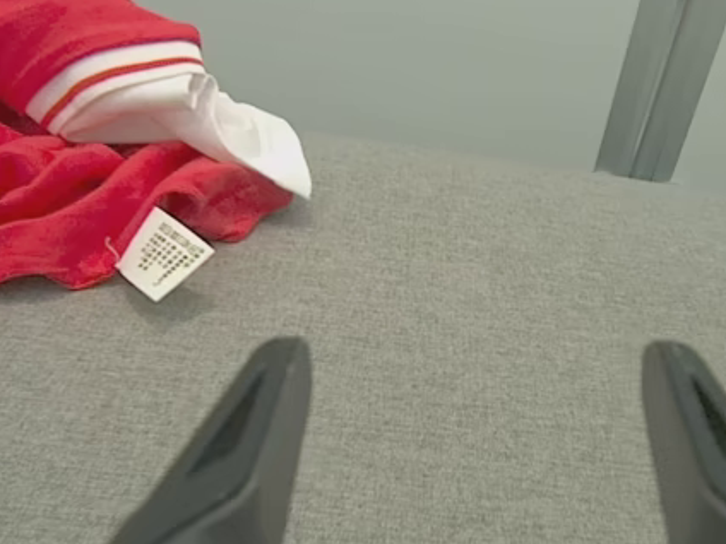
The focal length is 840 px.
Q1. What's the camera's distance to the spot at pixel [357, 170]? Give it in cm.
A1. 41.0 cm

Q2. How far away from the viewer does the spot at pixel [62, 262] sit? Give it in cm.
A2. 29.5 cm

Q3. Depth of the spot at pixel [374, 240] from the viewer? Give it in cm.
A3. 34.8 cm

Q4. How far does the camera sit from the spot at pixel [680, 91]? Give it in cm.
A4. 72.0 cm

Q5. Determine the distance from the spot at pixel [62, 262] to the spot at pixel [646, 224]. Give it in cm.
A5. 25.9 cm

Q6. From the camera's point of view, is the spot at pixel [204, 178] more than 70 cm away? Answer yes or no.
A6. no

